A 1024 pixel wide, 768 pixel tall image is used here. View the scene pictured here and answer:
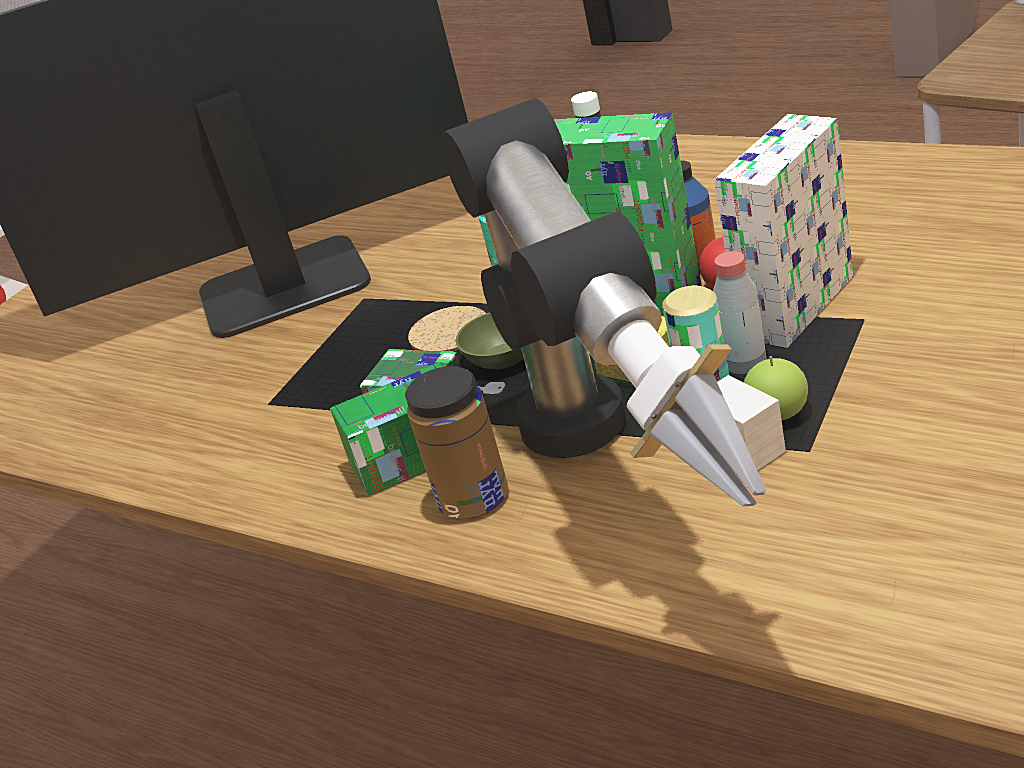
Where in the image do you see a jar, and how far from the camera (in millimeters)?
(456,442), 1299 millimeters

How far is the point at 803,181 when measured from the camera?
4.689ft

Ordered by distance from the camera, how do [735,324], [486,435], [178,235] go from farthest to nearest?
[178,235], [735,324], [486,435]

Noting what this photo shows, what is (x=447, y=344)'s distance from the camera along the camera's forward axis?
1.632 m

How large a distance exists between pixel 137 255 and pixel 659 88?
2.321 m

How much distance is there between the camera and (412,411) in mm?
1300

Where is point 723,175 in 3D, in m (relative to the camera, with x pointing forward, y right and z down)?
(1.408, 0.216, -0.213)

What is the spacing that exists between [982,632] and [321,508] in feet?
2.177

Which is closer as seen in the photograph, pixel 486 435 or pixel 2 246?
pixel 486 435

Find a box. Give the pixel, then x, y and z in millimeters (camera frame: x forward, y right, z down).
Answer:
[789,222], at (1423, 286, -167)

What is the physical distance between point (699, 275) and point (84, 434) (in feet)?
2.484

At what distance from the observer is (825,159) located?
1.457 m

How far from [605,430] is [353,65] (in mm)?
644

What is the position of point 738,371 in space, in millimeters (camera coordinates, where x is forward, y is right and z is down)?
(1454, 239, -13)

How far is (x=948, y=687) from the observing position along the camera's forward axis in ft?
3.454

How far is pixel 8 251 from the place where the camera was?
388.5 cm

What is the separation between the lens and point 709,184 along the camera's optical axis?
1.837 m

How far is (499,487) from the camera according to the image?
1.350 meters

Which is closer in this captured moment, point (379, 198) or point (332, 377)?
point (332, 377)
